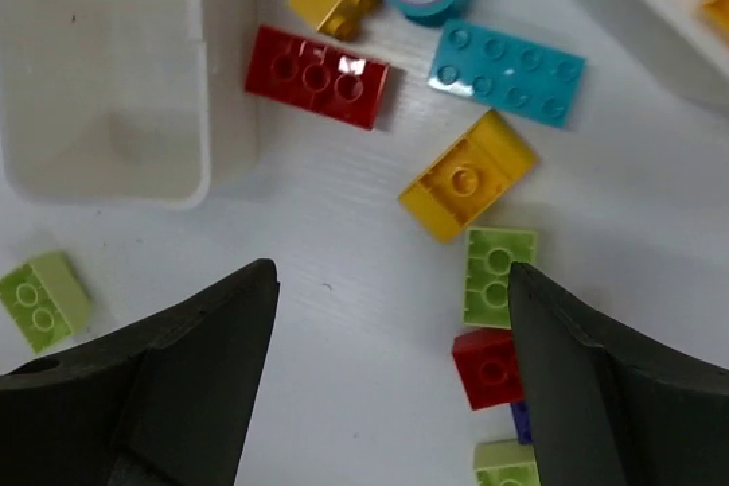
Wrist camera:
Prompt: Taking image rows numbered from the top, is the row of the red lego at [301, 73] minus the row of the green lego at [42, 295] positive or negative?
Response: negative

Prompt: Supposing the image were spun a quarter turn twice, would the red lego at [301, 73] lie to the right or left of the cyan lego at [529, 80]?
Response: right

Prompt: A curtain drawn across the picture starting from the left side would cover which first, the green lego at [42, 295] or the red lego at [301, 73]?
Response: the green lego

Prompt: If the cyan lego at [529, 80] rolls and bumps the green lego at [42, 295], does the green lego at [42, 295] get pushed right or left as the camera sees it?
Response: left

